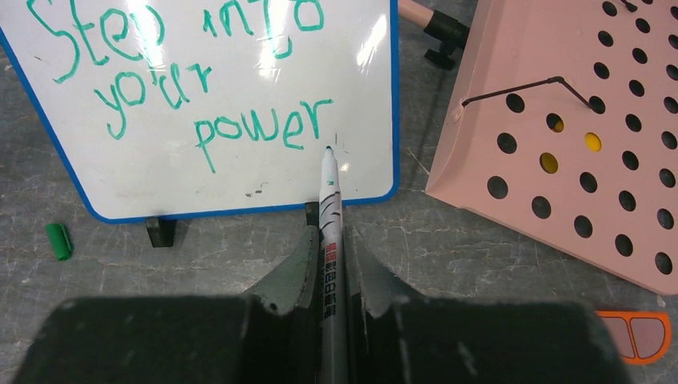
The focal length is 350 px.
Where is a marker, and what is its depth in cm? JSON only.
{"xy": [335, 266], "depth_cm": 9.5}
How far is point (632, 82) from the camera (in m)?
0.350
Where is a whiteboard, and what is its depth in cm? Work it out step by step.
Position in the image: (196, 96)
Edges: (37, 111), (396, 111)
Size in pixels = 396 - 37 = 359 px
True size: about 29.9 cm
Depth = focal length * true size / size in pixels = 350 * 29.9 / 359 = 29.2 cm
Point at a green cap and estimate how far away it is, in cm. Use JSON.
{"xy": [57, 234], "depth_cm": 34.9}
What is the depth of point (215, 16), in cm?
25.2
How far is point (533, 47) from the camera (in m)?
0.331
